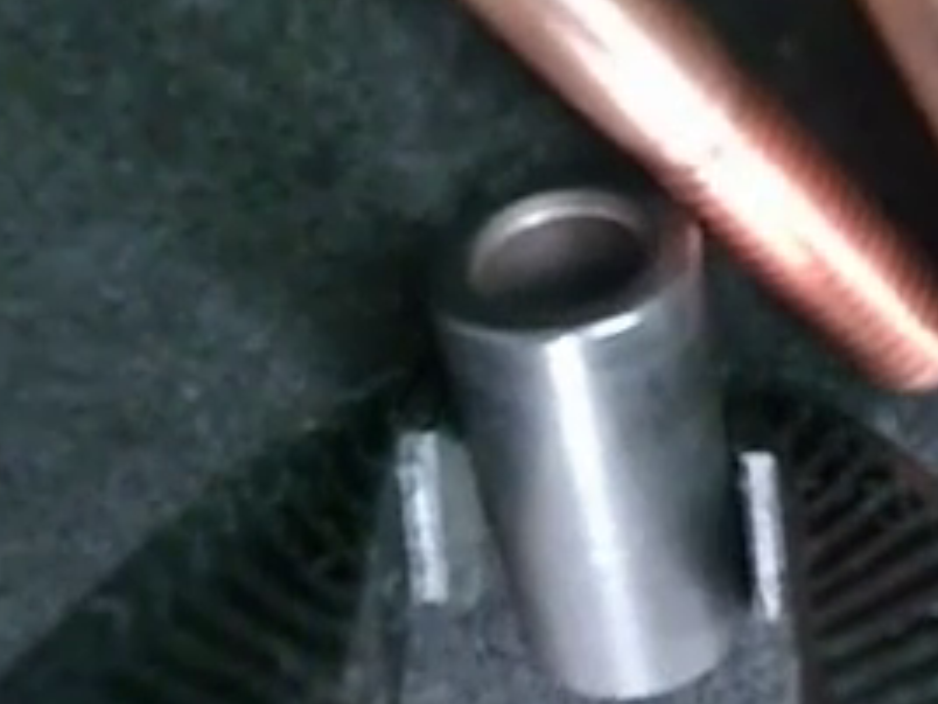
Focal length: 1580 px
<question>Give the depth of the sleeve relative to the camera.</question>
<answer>about 4.3 inches</answer>
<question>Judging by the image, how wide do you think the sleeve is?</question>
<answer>about 0.7 inches</answer>
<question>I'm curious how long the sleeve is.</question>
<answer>about 1.6 inches</answer>
